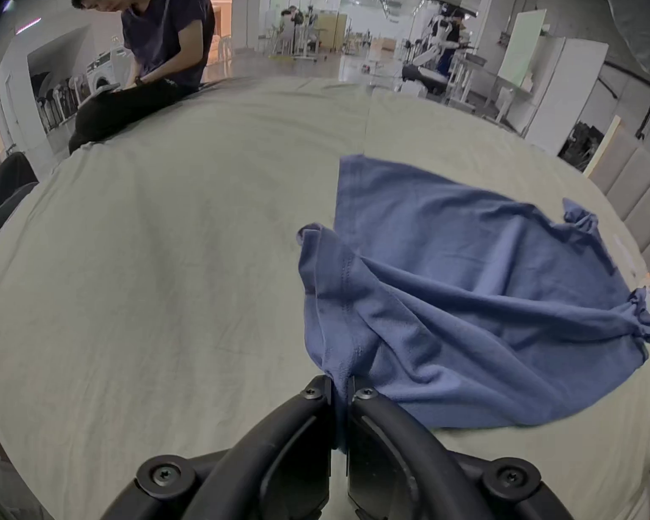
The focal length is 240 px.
Query: Which is the far one, pixel (518, 260) or pixel (422, 377)?
Result: Pixel (518, 260).
Query: Could you estimate how far pixel (436, 104) is from the camera?
Result: Approximately 648 millimetres.
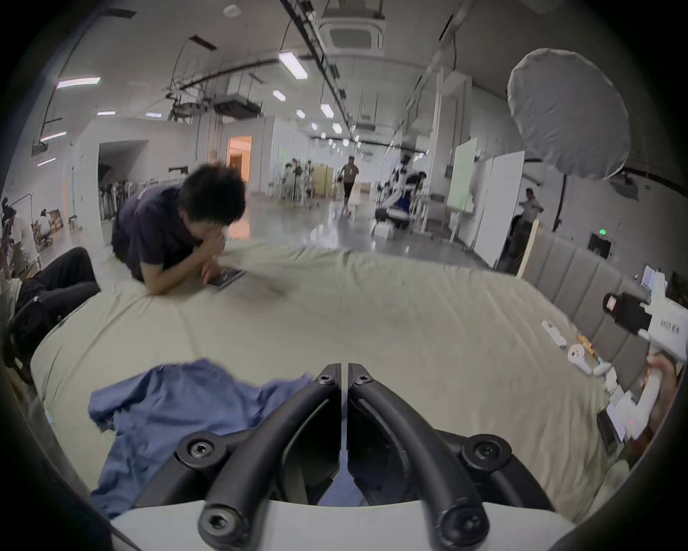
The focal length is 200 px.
Query: Which is the far one, pixel (415, 243) or pixel (362, 254)?
Result: Pixel (415, 243).
Query: Could you estimate how far pixel (297, 140) is from the camera?
Result: Approximately 6168 millimetres.
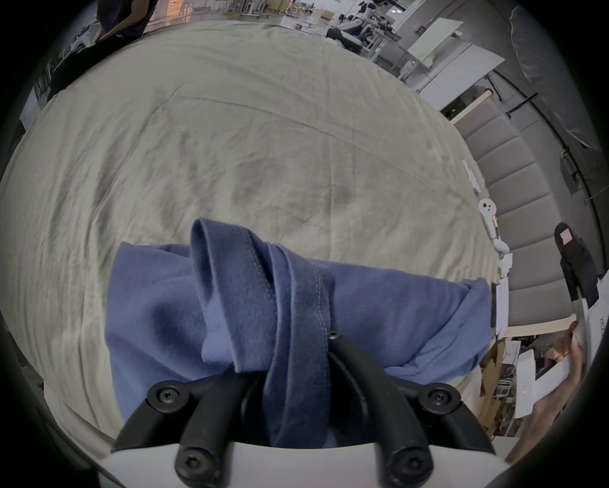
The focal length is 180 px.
Query: Which is the far one, pixel (315, 196) or pixel (430, 236)?
Result: Pixel (430, 236).
Query: Could you estimate how far pixel (433, 236) is from the camera?
Result: Approximately 207 millimetres.
